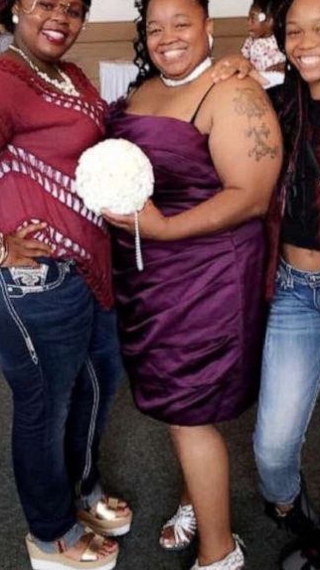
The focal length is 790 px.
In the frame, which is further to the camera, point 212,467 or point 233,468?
point 233,468

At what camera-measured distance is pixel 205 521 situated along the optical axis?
1957 mm

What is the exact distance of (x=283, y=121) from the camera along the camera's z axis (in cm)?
174

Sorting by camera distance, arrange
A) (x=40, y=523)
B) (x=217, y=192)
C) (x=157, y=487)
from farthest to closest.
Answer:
(x=157, y=487)
(x=40, y=523)
(x=217, y=192)

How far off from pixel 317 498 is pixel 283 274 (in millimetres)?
958

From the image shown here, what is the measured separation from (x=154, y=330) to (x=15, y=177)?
0.47 meters

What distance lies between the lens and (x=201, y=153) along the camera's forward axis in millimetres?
1650

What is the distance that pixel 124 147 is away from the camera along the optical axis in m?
1.56

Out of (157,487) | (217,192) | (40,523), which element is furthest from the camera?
(157,487)

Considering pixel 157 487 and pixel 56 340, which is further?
pixel 157 487

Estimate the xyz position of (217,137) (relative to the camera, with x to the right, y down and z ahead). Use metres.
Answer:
(0.12, -0.31, 1.63)

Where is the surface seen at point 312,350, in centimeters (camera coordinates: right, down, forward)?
(35, 15, 181)

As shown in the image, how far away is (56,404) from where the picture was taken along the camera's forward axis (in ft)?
6.35

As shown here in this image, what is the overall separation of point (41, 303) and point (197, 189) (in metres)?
0.44

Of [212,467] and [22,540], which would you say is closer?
[212,467]

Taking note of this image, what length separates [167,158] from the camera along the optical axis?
166cm

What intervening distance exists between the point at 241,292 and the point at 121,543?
3.09 ft

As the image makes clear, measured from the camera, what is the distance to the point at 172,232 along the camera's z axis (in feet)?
5.43

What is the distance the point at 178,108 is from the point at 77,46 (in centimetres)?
418

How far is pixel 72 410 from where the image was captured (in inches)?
85.5

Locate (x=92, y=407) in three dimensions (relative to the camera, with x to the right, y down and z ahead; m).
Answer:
(-0.18, 0.33, 2.18)

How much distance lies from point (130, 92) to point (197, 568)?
1.19 m

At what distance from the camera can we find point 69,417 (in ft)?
7.16
